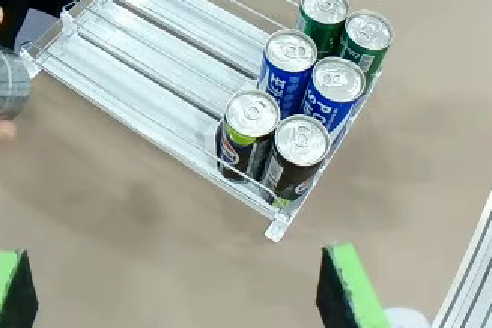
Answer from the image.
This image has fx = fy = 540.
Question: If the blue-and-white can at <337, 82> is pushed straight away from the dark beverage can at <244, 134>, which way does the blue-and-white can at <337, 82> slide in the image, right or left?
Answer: right

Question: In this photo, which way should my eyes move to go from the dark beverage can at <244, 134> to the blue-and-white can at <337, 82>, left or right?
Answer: right

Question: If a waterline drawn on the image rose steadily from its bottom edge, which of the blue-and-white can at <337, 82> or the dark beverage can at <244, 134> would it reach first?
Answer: the dark beverage can

